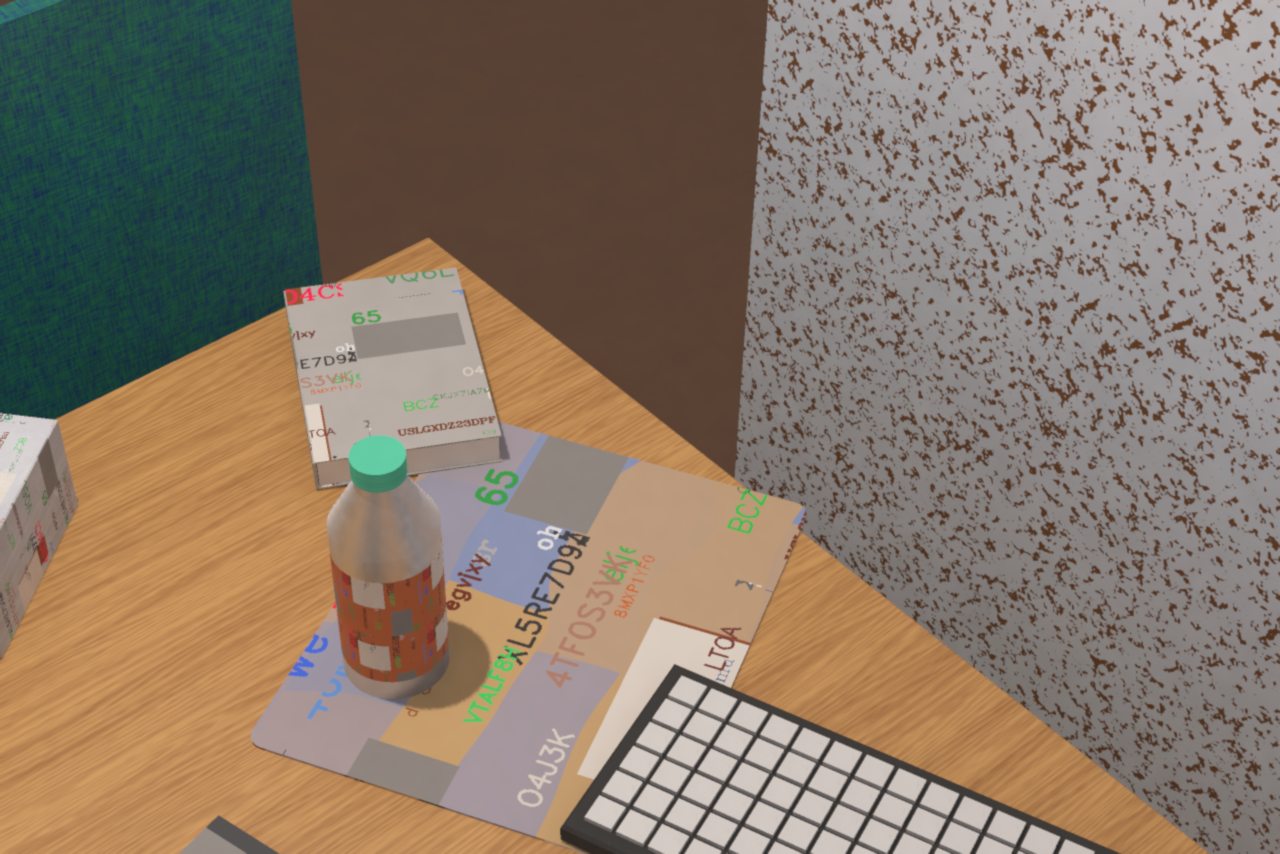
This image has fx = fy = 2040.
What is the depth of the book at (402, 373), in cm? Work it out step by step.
Actual size ≈ 11.9 cm
Edges: (299, 389), (481, 362)
Apparent size = sqrt((481 - 299)^2 + (389 - 362)^2) = 184 px
Distance from the camera = focal length * actual size / apparent size = 2040 * 11.9 / 184 = 131.9 cm
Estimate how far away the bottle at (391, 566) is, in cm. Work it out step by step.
Actual size ≈ 6.0 cm
Edges: (332, 571), (443, 563)
Apparent size = sqrt((443 - 332)^2 + (571 - 563)^2) = 111 px
Distance from the camera = focal length * actual size / apparent size = 2040 * 6.0 / 111 = 110.3 cm
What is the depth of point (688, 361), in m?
2.496
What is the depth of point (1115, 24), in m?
1.343
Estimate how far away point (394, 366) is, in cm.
132.9
